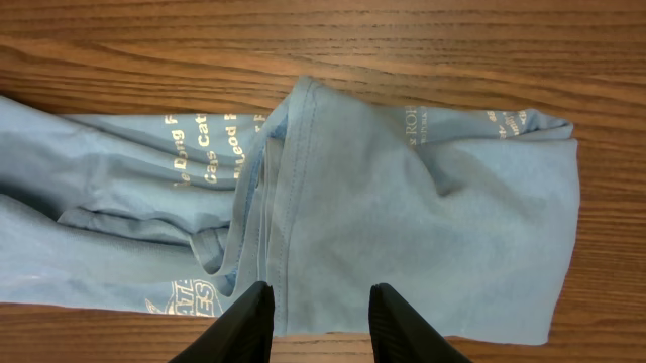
left/right distance from the fingertips to the T-shirt located at (414,197)
Roughly is fine. Use a full sentence.
=> The lateral offset of the T-shirt located at (414,197) from the gripper fingertips is 2 inches to the right.
Tell me whether the jaws would still fall short of the T-shirt located at (414,197) once pushed 2.3 inches along their axis. Write 1 for yes and 0 for no.
=> 1
